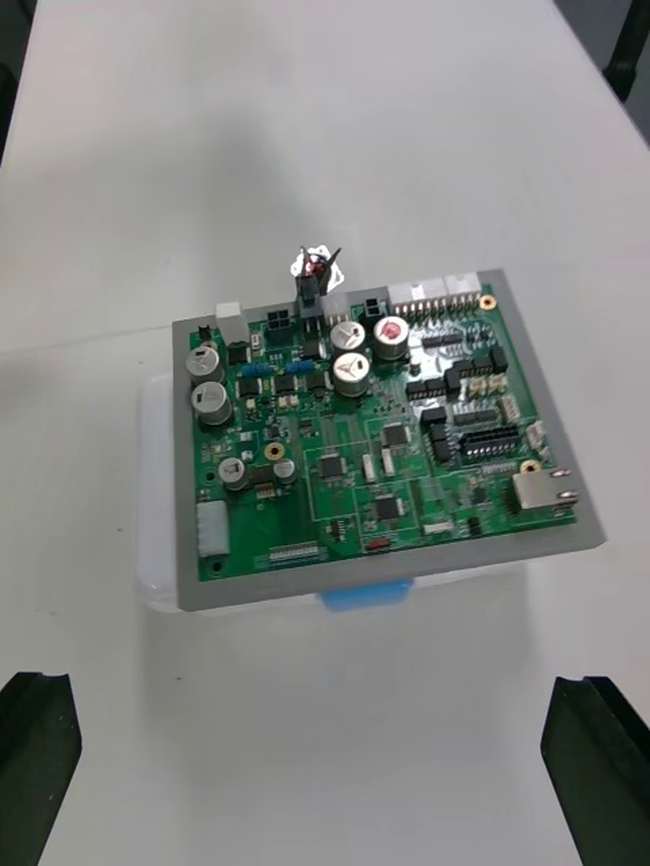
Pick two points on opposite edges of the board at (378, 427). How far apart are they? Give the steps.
Physical size ≈ 17.2 cm
Edge pixels: (194, 456), (534, 403)
Size in pixels = √((534 - 194)² + (456 - 403)²) = 344 px
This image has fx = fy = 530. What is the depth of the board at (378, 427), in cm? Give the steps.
Distance = focal length × physical size / size in pixels = 530 × 17.2 / 344 = 26.5 cm
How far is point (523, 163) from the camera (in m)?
0.558
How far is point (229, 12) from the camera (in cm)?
74.9
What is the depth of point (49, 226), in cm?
57.1
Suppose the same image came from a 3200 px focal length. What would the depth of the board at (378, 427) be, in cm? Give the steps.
Distance = focal length × physical size / size in pixels = 3200 × 17.2 / 344 = 160.0 cm
